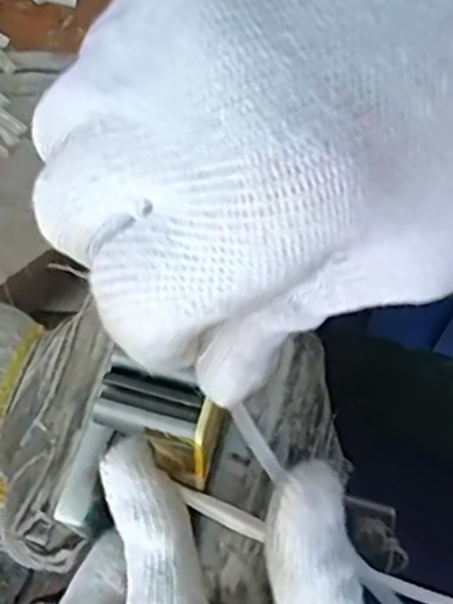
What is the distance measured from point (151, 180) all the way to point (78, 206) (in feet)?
0.065

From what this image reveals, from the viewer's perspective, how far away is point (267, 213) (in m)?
0.147

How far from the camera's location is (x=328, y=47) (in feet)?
0.448

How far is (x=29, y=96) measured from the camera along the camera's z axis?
504mm

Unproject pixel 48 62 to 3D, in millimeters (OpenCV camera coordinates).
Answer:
(-126, -169, 529)

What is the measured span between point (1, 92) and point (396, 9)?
419mm

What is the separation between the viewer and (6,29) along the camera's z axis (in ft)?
1.754

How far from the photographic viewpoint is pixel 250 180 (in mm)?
146

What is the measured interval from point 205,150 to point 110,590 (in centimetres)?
17.2

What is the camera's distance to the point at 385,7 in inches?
5.44

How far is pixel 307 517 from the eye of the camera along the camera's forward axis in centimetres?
23.3

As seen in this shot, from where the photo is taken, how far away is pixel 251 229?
0.149 m

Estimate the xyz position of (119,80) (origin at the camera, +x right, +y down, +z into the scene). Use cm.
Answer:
(-2.2, -4.5, 15.4)

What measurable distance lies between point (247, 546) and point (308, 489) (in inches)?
1.53

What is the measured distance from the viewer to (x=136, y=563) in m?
0.239

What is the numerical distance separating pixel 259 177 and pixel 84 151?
3.8 centimetres

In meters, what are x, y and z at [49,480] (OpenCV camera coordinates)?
(-0.061, 0.062, 0.264)
